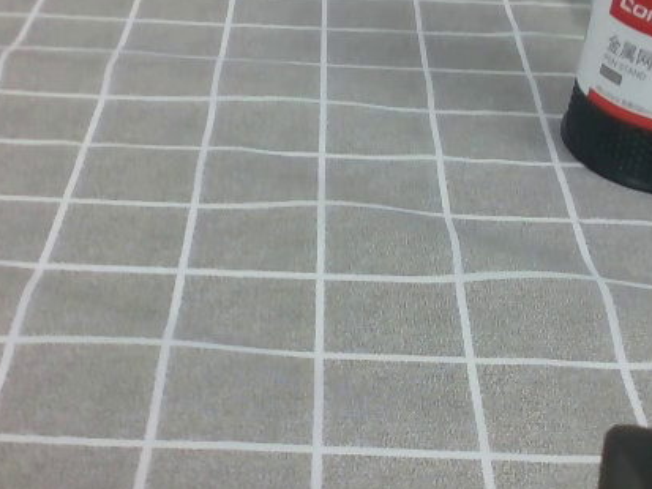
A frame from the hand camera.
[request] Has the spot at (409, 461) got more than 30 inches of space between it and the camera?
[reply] no
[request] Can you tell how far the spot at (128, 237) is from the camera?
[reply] 35.2 centimeters
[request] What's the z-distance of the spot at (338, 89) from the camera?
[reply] 43.6 centimeters
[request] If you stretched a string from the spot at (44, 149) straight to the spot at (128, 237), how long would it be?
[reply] 7.6 centimeters
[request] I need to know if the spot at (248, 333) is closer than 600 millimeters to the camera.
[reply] yes
